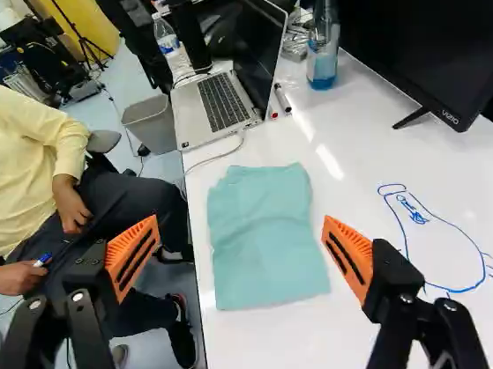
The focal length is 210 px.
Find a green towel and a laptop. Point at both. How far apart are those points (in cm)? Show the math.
Green towel: pixel (268, 262), depth ≈ 31.2 cm
Laptop: pixel (227, 102), depth ≈ 59.7 cm
Difference across the image ≈ 34.2 cm
Depth difference = 59.7 − 31.2 = 28.5 cm
Total distance = √(difference across the image² + depth difference²) = √(34.2² + 28.5²) = 44.5 cm
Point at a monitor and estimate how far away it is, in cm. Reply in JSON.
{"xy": [425, 18], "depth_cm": 31.9}
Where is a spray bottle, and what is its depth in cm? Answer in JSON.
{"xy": [323, 38], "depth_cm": 46.4}
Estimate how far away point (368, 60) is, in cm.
48.3
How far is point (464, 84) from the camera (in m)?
0.297
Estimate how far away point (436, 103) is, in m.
0.356
